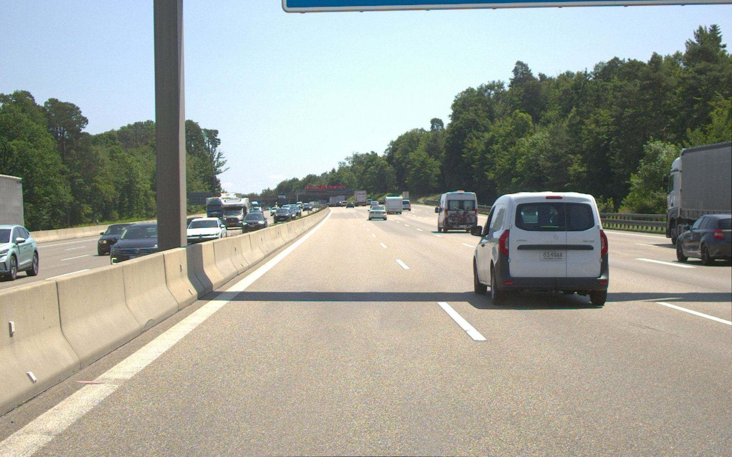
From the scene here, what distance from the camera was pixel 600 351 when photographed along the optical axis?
13827 mm

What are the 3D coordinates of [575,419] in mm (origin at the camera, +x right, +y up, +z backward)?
(1528, -1404, -9419)

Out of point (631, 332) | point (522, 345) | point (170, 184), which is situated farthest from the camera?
point (170, 184)

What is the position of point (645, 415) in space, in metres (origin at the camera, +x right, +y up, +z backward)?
(2.07, -1.40, -9.59)

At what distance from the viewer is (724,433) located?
29.1 feet

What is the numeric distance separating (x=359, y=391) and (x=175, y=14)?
1536 centimetres

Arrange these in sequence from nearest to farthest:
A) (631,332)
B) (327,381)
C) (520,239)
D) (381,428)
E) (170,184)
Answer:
1. (381,428)
2. (327,381)
3. (631,332)
4. (520,239)
5. (170,184)

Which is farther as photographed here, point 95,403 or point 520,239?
point 520,239

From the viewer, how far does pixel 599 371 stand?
40.1 ft

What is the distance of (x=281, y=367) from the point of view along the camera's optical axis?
12575 mm

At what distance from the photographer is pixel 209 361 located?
12.7 m

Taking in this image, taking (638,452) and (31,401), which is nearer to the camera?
(638,452)

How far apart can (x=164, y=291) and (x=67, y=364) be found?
642 cm

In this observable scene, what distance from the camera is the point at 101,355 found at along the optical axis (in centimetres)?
1261

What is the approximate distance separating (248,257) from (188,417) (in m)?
21.5

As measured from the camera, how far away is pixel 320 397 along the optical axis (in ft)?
34.1

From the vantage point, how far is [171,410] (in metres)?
9.73

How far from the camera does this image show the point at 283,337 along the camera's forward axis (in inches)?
596

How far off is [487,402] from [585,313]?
347 inches

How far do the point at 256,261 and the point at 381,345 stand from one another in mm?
17579

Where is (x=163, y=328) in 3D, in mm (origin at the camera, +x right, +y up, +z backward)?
(-2442, -1274, -15953)

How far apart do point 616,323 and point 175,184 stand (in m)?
10.4

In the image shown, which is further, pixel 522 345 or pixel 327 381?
pixel 522 345
